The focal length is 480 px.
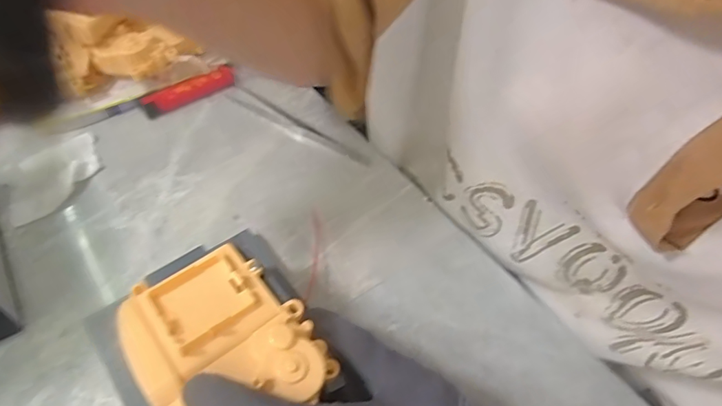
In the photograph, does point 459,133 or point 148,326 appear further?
point 459,133

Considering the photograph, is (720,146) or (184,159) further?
(184,159)

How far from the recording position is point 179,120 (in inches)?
14.49

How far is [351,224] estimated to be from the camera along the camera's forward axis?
32.7cm

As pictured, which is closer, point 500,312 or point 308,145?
point 500,312

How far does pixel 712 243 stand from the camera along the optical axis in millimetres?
214

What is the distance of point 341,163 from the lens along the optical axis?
0.359m

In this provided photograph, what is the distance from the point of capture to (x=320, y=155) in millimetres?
360

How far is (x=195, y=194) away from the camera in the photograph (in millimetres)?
326

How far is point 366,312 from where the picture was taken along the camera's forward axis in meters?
0.290

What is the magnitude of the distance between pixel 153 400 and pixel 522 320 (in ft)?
0.699

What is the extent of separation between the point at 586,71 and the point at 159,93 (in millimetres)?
299

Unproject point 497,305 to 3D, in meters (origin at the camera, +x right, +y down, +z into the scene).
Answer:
(0.080, 0.062, 0.305)

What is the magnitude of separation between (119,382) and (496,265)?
235 millimetres

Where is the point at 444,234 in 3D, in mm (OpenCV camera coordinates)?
(53, 21, 331)

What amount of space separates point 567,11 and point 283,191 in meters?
0.201

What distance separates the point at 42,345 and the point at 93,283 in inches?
1.67

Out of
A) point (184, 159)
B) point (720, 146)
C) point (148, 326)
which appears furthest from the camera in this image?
point (184, 159)

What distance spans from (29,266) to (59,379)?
0.079 metres

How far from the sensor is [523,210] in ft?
0.968

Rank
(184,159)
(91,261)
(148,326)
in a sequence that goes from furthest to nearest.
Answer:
(184,159) → (91,261) → (148,326)

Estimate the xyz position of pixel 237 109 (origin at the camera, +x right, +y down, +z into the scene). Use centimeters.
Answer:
(-10.3, -7.6, 38.2)

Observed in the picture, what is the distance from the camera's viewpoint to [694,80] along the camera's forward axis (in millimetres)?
188
